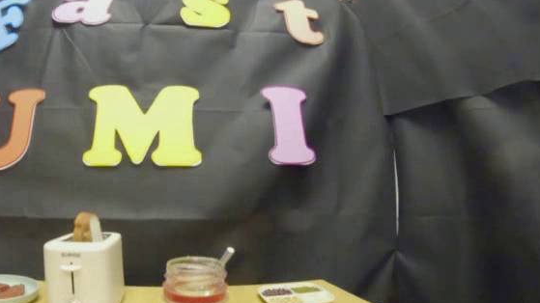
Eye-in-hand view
Which is further into the scene, the toaster @ (83, 275) or the small divided tray @ (296, 295)? Use a full sentence.
Of the pair the toaster @ (83, 275) and the small divided tray @ (296, 295), the one farther out is the small divided tray.
Tell me the distance from the viewpoint to the spot at (8, 280). Give it in cm. Use a full sentence.
The spot at (8, 280) lies at roughly 47.8 cm from the camera.
If I drew a straight line from the small divided tray @ (296, 295) to the toaster @ (83, 275), how long would it be (cm)? Use a full sentence.
A string stretched from the small divided tray @ (296, 295) to the toaster @ (83, 275) would measure 43.7 cm.
How far is the spot at (294, 242) from me, looking through this camera (cm)? Use a full sentence.
Looking through the camera, the spot at (294, 242) is about 92.6 cm away.
Which has the larger depth value, the spot at (37, 30) or the spot at (76, 300)? Use a full sentence.
Ranking the spot at (37, 30) and the spot at (76, 300) by depth, the farther comes out as the spot at (37, 30).
From this vantage point, how far off is the spot at (73, 111) (cm)? Answer in a sentence.
The distance from the camera to the spot at (73, 111) comes out to 82.3 cm.
Estimate the camera's range to the spot at (227, 267). Give it in cm. Use a full sentence.
The spot at (227, 267) appears at a camera distance of 83.2 cm.
